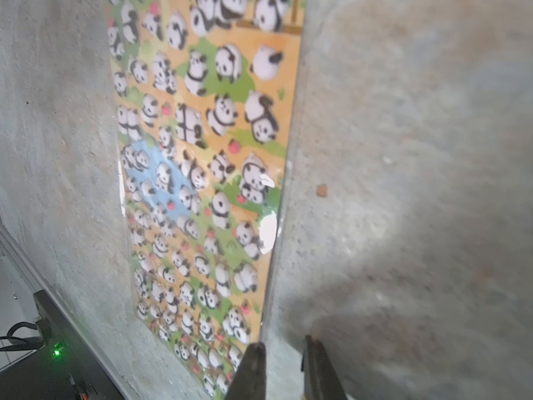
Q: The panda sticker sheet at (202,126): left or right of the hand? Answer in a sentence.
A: To line up with the panda sticker sheet at (202,126), the gripper must shift left.
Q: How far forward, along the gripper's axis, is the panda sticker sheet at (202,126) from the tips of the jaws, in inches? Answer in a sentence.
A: Looking down the gripper's axis, the fingertips are behind the panda sticker sheet at (202,126) by 1.4 inches.
